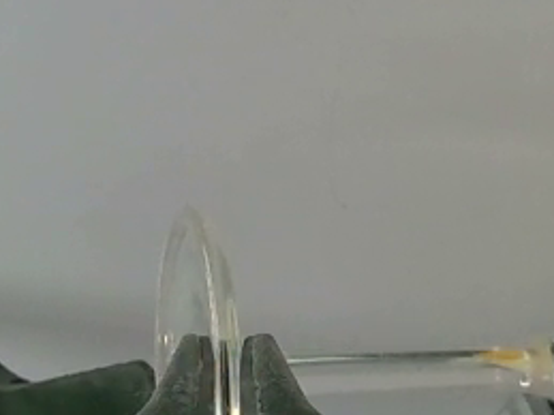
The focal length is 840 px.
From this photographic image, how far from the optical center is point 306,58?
0.524 metres

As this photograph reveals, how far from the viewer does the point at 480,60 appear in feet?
1.720

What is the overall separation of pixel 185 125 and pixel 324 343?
0.219 meters

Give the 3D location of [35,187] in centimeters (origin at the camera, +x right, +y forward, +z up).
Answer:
(-16.9, 58.2, 1.4)

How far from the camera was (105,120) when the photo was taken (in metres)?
0.553

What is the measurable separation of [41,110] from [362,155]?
0.695ft

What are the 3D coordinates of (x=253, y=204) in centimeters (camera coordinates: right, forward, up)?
(-1.7, 59.0, 0.2)

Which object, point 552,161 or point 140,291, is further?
point 140,291

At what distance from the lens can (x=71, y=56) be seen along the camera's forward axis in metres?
0.526

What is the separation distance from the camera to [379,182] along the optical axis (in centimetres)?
57.2

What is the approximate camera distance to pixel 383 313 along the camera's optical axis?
0.642 m

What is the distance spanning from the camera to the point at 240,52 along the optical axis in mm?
525

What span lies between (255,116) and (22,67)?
151 mm

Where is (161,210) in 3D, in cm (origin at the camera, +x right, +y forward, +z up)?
(-8.2, 59.3, -0.3)

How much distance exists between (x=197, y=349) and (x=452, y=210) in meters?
0.473

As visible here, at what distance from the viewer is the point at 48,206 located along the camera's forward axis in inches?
23.29

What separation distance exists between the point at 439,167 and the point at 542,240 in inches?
4.01

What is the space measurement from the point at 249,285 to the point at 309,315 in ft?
0.176

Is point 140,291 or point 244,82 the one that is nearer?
point 244,82

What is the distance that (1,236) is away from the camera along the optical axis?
0.605 m
